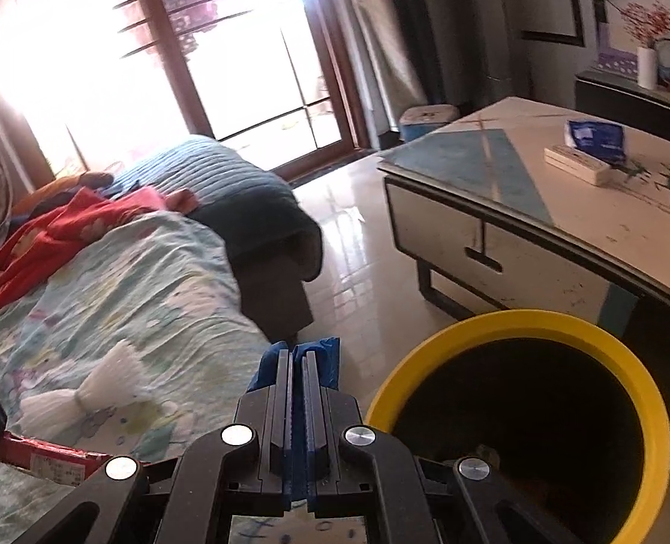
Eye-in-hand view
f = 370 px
> Is it the spot at pixel (327, 141) or the spot at pixel (41, 62) that's farther from the camera?
The spot at pixel (327, 141).
> Is it the spot at pixel (432, 62) or the spot at pixel (36, 257) that's farther from the camera?
The spot at pixel (432, 62).
> Is it the spot at pixel (530, 93) or the spot at pixel (129, 175) that's farther from the camera?
The spot at pixel (530, 93).
> Need depth of the spot at pixel (77, 54) from the camera.
About 3.8 ft.
